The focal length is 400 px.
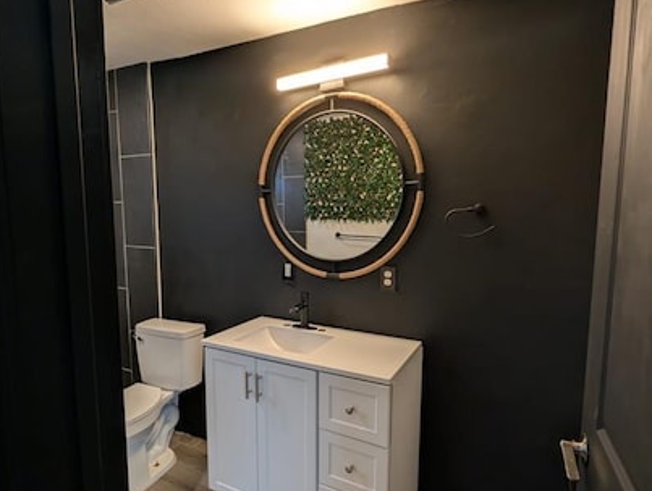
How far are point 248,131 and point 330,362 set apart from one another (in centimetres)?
132

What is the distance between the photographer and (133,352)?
8.97ft

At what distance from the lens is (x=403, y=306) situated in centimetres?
188

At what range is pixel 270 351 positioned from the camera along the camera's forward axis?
5.73 feet

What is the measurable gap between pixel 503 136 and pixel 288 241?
1.12 meters

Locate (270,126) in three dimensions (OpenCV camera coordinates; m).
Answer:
(-0.29, -0.63, 2.14)

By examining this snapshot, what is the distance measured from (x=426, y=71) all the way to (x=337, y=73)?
0.39 meters

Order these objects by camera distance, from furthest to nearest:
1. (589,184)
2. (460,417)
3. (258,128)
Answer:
(258,128) → (460,417) → (589,184)

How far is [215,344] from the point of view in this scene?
183 cm

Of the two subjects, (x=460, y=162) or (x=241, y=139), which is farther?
(x=241, y=139)

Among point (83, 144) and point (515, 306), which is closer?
point (83, 144)

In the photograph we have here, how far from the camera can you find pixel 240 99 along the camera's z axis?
2214mm

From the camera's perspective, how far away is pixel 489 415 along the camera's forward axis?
1.73 meters

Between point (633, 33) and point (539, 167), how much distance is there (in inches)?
31.6

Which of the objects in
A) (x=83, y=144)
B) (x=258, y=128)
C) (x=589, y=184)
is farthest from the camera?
(x=258, y=128)

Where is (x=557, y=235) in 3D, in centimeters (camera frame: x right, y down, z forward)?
(91, -4, 157)

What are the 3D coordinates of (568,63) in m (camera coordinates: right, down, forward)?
(0.91, -0.68, 1.51)

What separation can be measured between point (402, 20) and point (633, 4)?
1.10 metres

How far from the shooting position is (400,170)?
6.00 ft

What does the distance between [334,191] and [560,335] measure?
1.17 m

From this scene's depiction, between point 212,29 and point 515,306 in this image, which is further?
point 212,29

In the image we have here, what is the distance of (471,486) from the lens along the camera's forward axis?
5.85ft

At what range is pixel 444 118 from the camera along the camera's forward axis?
1743 millimetres
